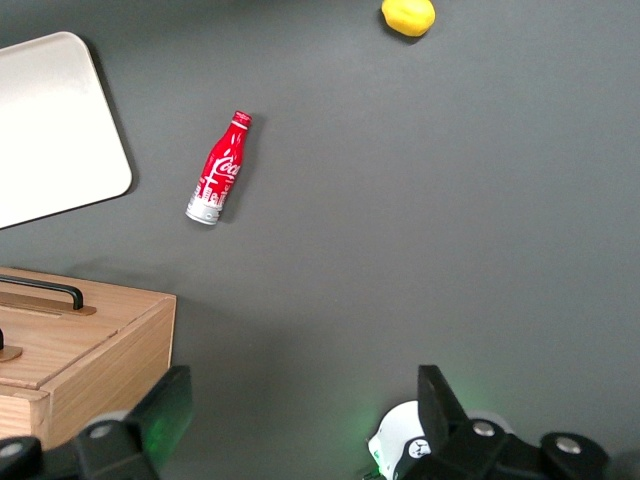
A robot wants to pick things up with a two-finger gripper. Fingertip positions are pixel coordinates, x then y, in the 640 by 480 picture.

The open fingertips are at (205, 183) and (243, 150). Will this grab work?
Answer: No

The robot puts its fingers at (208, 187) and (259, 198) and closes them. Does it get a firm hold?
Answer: No

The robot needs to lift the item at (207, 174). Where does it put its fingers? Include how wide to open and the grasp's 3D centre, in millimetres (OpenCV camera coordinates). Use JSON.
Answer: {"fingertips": [[203, 158], [242, 178]], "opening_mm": 72, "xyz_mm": [-170, -121, 644]}

